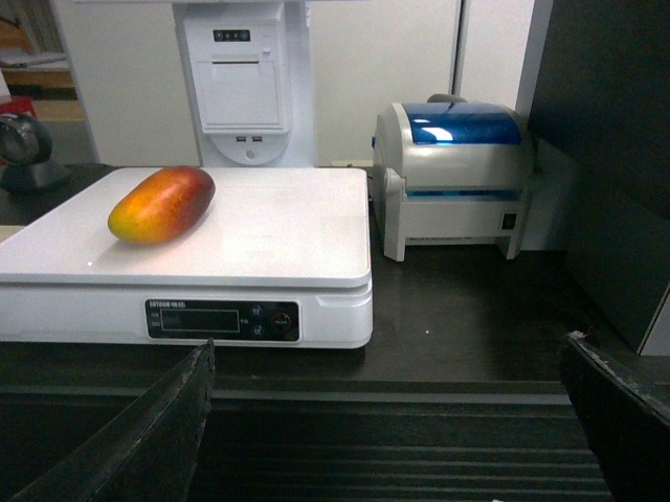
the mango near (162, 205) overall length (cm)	10.3
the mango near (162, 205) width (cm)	6.0
